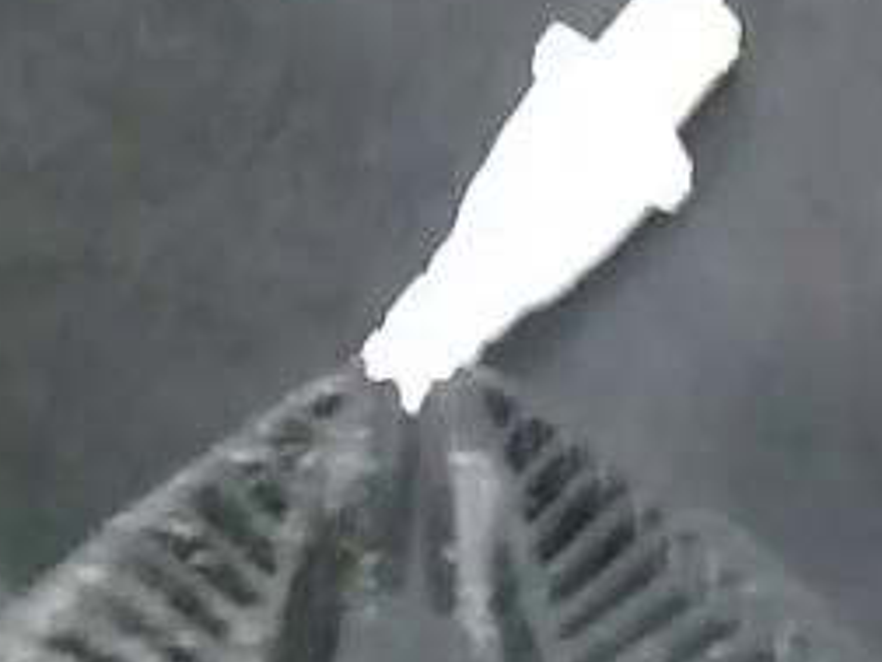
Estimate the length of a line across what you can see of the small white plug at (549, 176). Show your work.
True span ~ 1.8 cm
Edges: (494, 145), (637, 227)
Span in the image = sqrt((637 - 494)**2 + (227 - 145)**2) = 165 px
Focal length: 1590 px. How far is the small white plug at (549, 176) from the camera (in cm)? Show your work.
Depth = focal length * true span / span in the image = 1590 * 1.8 / 165 = 17.3 cm
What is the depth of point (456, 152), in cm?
17.3
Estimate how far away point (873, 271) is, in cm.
17.4
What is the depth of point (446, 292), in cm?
16.8
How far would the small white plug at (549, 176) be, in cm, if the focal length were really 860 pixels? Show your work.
Depth = focal length * true span / span in the image = 860 * 1.8 / 165 = 9.4 cm
